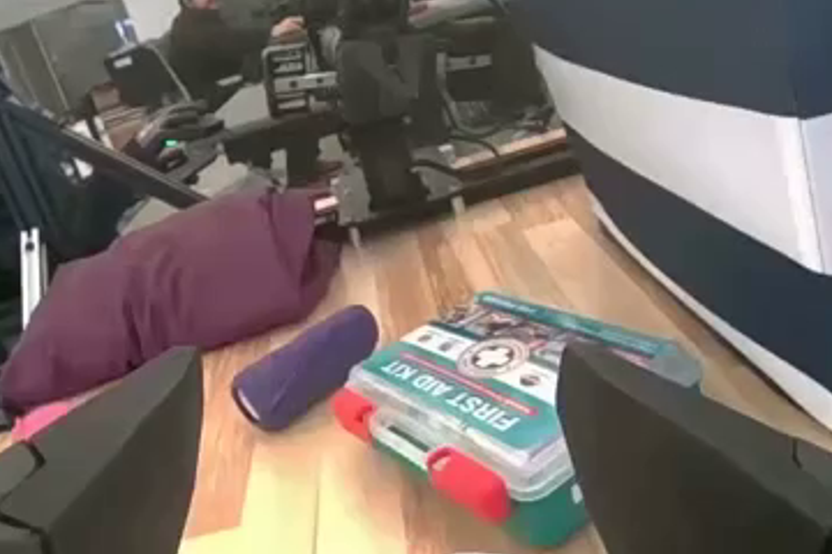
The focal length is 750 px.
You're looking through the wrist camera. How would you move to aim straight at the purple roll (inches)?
Left by 0.7 inches and down by 7.5 inches.

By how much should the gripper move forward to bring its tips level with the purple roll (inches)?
12.6 inches.

